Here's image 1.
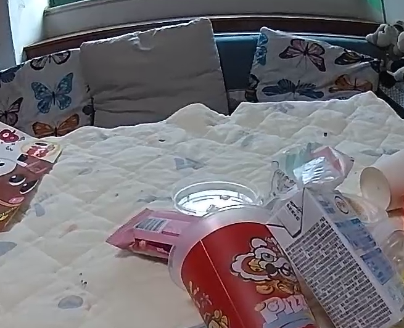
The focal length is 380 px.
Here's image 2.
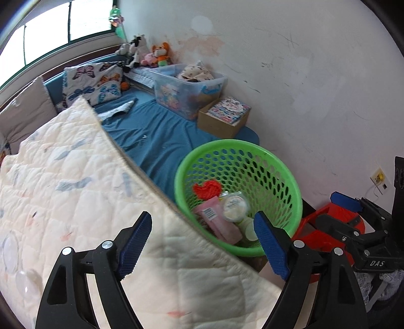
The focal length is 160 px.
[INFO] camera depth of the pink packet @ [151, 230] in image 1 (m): 0.342
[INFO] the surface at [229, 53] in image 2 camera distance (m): 0.728
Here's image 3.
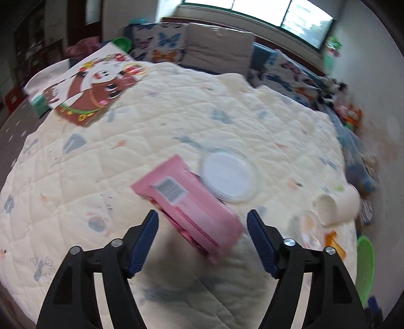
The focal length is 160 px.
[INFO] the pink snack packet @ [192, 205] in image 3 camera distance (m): 0.156
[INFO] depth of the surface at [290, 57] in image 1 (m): 1.650
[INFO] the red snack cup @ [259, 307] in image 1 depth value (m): 0.202
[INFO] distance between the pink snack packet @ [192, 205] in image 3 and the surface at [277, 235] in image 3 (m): 0.093
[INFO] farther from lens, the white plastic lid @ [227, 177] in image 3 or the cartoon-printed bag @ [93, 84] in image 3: cartoon-printed bag
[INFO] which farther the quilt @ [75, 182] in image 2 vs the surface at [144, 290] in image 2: quilt @ [75, 182] in image 2
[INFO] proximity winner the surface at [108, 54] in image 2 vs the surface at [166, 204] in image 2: surface at [166, 204] in image 2
